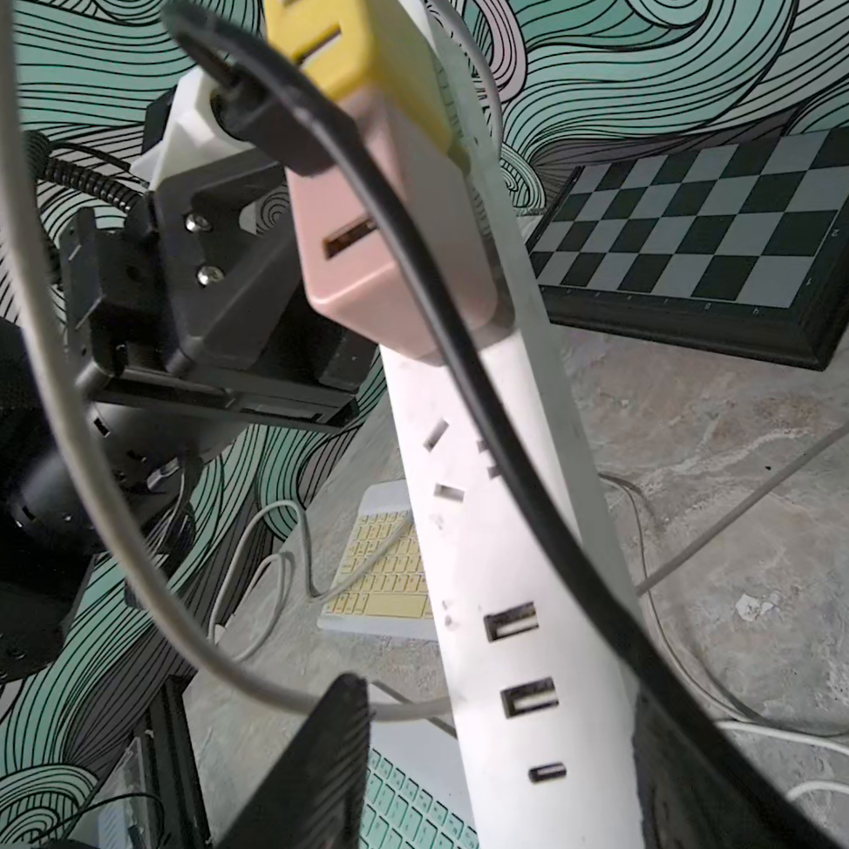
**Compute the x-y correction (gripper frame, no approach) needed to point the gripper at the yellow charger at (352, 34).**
Left: 0.029 m, up: 0.091 m.

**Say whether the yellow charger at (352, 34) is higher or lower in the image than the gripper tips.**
Higher.

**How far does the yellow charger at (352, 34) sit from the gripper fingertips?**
Roughly 0.119 m.

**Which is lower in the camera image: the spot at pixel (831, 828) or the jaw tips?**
The spot at pixel (831, 828).

